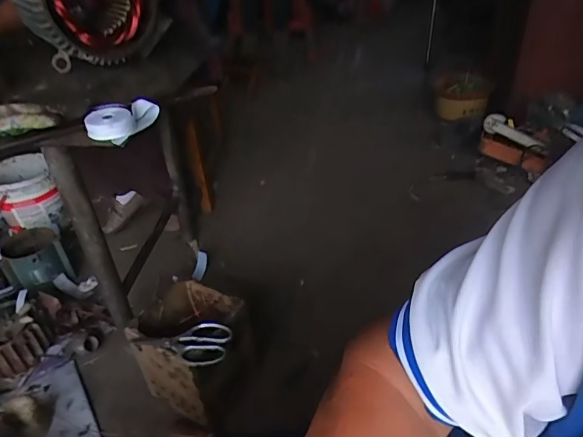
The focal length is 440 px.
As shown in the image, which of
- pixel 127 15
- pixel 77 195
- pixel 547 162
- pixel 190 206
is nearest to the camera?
pixel 77 195

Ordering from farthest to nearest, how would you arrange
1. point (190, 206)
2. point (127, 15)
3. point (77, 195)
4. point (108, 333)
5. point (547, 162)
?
1. point (190, 206)
2. point (547, 162)
3. point (108, 333)
4. point (127, 15)
5. point (77, 195)

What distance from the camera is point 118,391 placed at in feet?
3.66

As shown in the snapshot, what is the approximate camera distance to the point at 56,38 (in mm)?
908

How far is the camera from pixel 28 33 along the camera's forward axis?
1084 millimetres

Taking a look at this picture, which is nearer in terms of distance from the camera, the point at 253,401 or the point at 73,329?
the point at 253,401

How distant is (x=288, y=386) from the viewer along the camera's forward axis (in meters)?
1.00

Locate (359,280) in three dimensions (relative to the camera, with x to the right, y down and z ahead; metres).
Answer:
(0.287, 0.260, 1.844)

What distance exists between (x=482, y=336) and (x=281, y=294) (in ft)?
5.62

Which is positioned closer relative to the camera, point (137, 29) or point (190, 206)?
point (137, 29)

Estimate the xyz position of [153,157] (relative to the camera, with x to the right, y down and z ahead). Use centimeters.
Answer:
(-41.1, -18.3, 130.7)

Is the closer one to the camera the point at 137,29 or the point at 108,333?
the point at 137,29

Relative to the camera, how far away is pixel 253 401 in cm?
95.4

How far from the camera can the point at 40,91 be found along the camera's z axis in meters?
0.99

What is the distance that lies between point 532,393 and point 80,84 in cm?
106.8

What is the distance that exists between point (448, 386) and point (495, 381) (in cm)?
3.1

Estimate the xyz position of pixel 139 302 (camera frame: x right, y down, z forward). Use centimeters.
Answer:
(-48.8, 27.1, 141.2)

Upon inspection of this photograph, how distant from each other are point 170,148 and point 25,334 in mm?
638

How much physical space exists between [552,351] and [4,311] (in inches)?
53.00

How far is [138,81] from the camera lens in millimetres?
1010

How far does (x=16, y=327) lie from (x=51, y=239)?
0.35 meters

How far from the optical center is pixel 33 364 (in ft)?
3.75

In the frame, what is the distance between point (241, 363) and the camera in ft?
3.12
